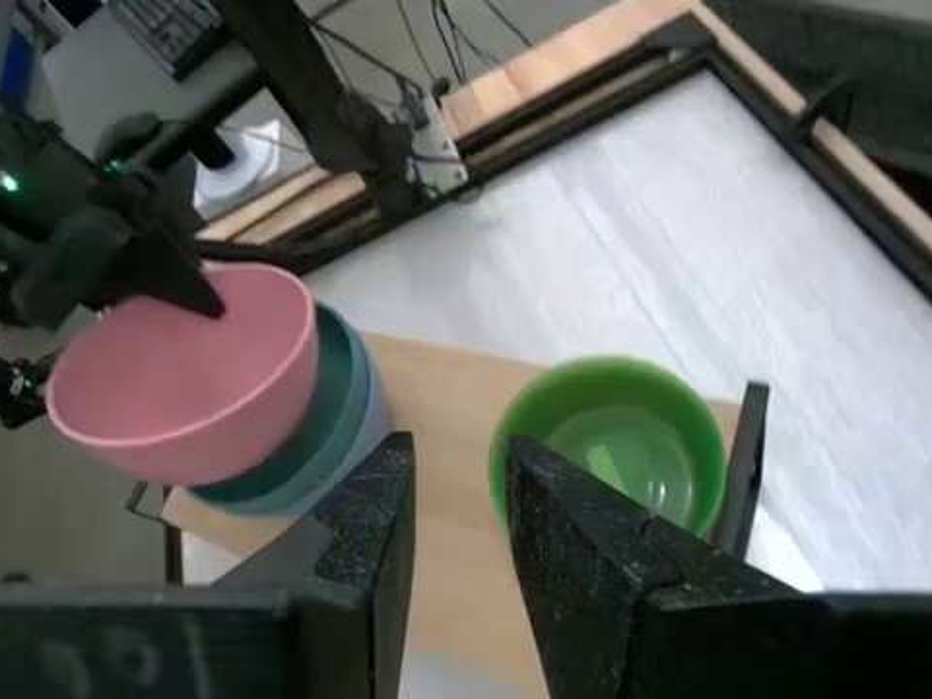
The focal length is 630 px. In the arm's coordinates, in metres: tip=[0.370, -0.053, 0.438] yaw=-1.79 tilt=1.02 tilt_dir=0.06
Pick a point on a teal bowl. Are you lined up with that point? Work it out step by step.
Teal bowl: pixel (329, 412)
Where the gripper would land, going straight down: (672, 696)
Offset right in the picture ≈ -0.150 m
Offset up in the picture ≈ 0.140 m
Picture right, in the arm's axes = (cos(yaw), sin(yaw)) = (cos(-1.79), sin(-1.79)) = (-0.217, -0.976)
Picture up, in the arm's axes = (-sin(yaw), cos(yaw)) = (0.976, -0.217)
Move = offset right · picture right + offset up · picture up = -0.150 · (-0.217, -0.976) + 0.140 · (0.976, -0.217) = (0.169, 0.116) m
Goal = tip + move = (0.370, -0.053) + (0.169, 0.116) = (0.539, 0.063) m
Distance to move = √(0.169² + 0.116²) = 0.205 m
Lined up (within 0.02 m)? 0.205 ≥ 0.02, so no
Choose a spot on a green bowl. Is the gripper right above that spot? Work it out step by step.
Green bowl: pixel (610, 445)
Where the gripper would land, going straight down: (672, 696)
Offset right in the picture ≈ 0.006 m (measured parallel to the ground, though from here the point appears left of the landing spot)
Offset up in the picture ≈ 0.113 m
Picture right, in the arm's axes = (cos(yaw), sin(yaw)) = (cos(-1.79), sin(-1.79)) = (-0.217, -0.976)
Picture up, in the arm's axes = (-sin(yaw), cos(yaw)) = (0.976, -0.217)
Move = offset right · picture right + offset up · picture up = 0.006 · (-0.217, -0.976) + 0.113 · (0.976, -0.217) = (0.109, -0.030) m
Goal = tip + move = (0.370, -0.053) + (0.109, -0.030) = (0.479, -0.083) m
Distance to move = √(0.109² + (-0.030)²) = 0.113 m
Lined up (within 0.02 m)? 0.113 ≥ 0.02, so no
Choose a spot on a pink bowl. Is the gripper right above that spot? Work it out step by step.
Pink bowl: pixel (179, 373)
Where the gripper would land, going straight down: (672, 696)
Offset right in the picture ≈ -0.240 m
Offset up in the picture ≈ 0.169 m
Picture right, in the arm's axes = (cos(yaw), sin(yaw)) = (cos(-1.79), sin(-1.79)) = (-0.217, -0.976)
Picture up, in the arm's axes = (-sin(yaw), cos(yaw)) = (0.976, -0.217)
Move = offset right · picture right + offset up · picture up = -0.240 · (-0.217, -0.976) + 0.169 · (0.976, -0.217) = (0.217, 0.198) m
Goal = tip + move = (0.370, -0.053) + (0.217, 0.198) = (0.587, 0.145) m
Distance to move = √(0.217² + 0.198²) = 0.294 m
Lined up (within 0.02 m)? 0.294 ≥ 0.02, so no
